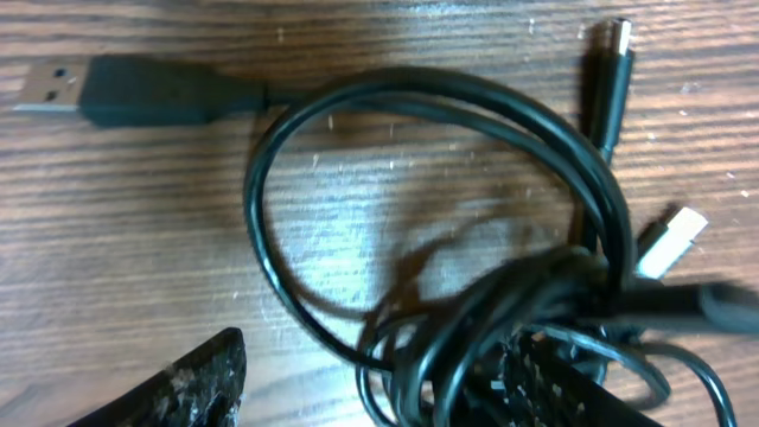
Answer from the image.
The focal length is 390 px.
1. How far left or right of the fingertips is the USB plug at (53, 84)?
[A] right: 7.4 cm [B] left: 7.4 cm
B
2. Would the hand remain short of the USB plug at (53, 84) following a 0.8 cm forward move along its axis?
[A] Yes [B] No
A
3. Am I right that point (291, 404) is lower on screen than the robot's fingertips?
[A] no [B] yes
B
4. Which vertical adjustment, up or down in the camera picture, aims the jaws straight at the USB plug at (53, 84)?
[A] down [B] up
B
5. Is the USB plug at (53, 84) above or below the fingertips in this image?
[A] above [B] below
A
